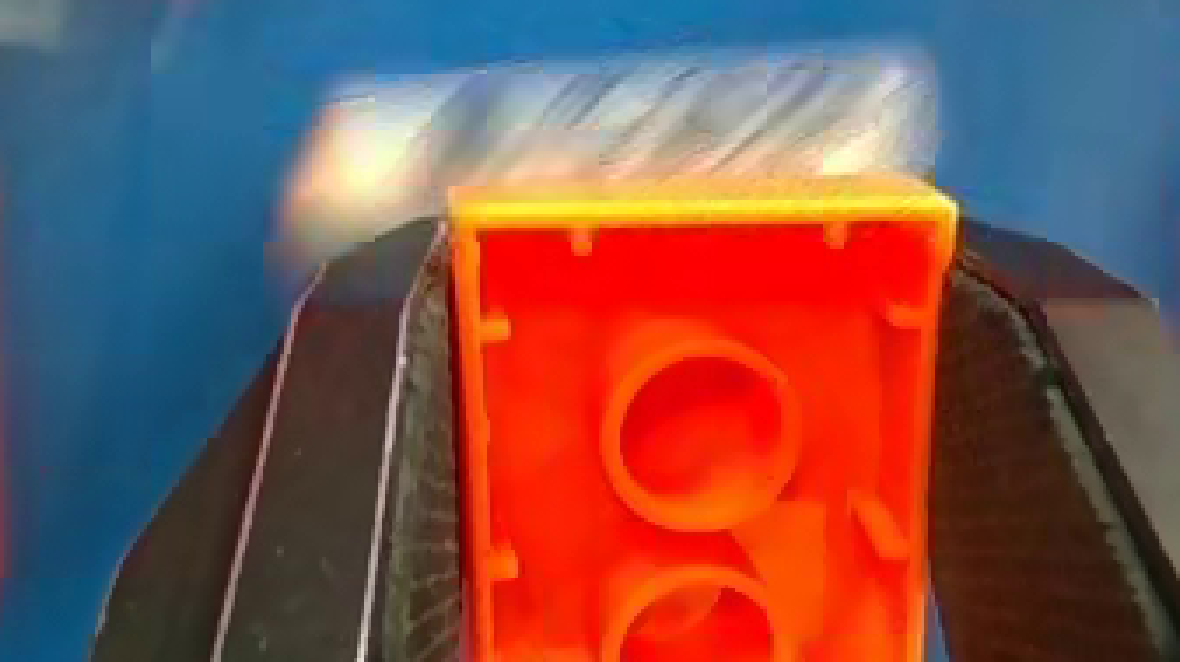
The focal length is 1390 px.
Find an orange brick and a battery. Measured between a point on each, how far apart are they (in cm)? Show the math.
Orange brick: pixel (698, 639), depth ≈ 9.2 cm
Battery: pixel (611, 113), depth ≈ 11.4 cm
Gap in the image plane ≈ 3.6 cm
Depth gap = 11.4 − 9.2 = 2.2 cm
Total distance = √(gap in the image plane² + depth gap²) = √(3.6² + 2.2²) = 4.2 cm
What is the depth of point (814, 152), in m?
0.12
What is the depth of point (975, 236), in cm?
8.8
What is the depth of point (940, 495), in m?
0.09
